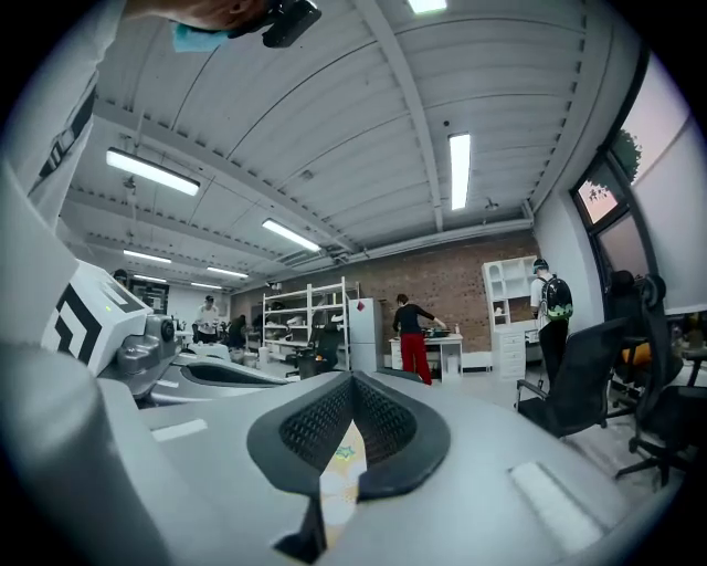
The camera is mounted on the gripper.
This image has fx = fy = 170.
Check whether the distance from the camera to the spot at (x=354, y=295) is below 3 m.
no
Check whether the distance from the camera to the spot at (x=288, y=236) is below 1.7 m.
no
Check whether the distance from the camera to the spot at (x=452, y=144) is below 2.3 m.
yes
